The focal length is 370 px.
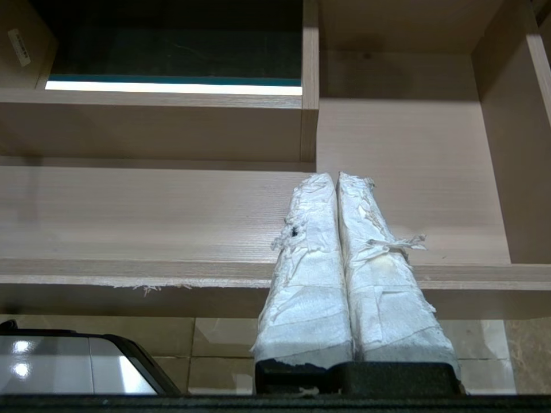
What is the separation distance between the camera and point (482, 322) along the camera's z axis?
2.114 feet

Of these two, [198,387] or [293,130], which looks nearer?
[293,130]

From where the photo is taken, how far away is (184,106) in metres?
0.391

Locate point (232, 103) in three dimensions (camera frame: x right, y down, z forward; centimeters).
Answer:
(-4.4, -10.7, 38.7)

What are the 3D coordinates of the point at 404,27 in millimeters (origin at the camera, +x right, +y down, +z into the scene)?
(183, -253, 510)

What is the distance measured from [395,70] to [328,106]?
122 mm

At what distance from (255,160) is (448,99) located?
296 millimetres

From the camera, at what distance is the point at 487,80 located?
499 millimetres

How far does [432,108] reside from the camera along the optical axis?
1.694ft

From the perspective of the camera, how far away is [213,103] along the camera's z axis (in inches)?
15.28

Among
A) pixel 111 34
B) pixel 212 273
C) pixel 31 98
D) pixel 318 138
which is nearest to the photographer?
pixel 212 273

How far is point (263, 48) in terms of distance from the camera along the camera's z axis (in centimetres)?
60.7

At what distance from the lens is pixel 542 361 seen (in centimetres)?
54.7

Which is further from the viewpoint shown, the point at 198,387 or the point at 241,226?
the point at 198,387

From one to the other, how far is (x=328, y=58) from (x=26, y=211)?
457mm

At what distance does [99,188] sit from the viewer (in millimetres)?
488

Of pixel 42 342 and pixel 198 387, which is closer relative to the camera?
pixel 42 342

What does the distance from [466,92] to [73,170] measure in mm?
555

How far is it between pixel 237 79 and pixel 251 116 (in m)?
0.217

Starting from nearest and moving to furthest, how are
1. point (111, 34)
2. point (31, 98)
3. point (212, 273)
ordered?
point (212, 273)
point (31, 98)
point (111, 34)

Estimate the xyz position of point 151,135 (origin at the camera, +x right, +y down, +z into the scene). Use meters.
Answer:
(-0.144, -0.083, 0.444)

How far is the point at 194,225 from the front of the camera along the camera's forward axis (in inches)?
18.30

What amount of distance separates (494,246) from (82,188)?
0.526m
